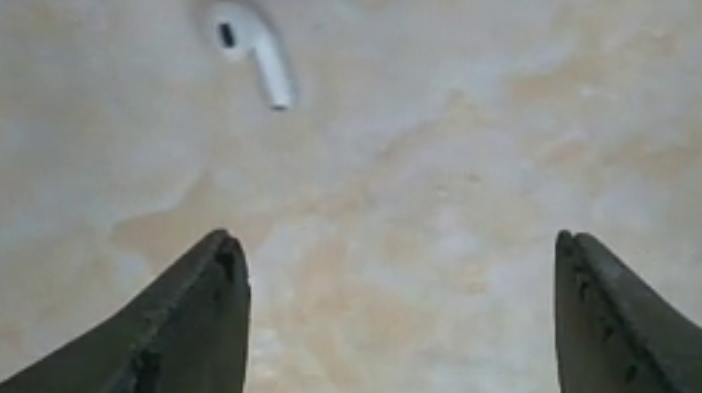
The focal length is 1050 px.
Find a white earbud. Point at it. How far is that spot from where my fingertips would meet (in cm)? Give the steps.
Where the fingertips would meet: pixel (404, 262), depth ~ 14.9 cm
White earbud: pixel (238, 30), depth ~ 26.5 cm
Ahead = object depth - fingertip depth = 26.5 - 14.9 = 11.6 cm
Right of the fingertips ~ -4.1 cm
Down from the fingertips ~ -4.4 cm
Total distance = sqrt(ahead**2 + right**2 + down**2) = sqrt(11.6**2 + (-4.1)**2 + (-4.4)**2) = 13.1 cm
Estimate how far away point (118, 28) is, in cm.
26.4
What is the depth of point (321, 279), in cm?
28.6
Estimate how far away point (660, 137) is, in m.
0.298
